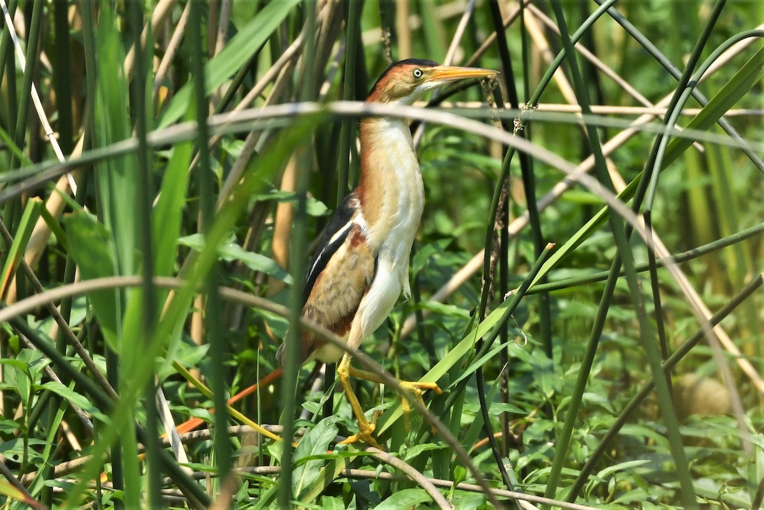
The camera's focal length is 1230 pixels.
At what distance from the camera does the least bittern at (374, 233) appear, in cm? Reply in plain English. The least bittern at (374, 233) appears at a camera distance of 75.4 cm.
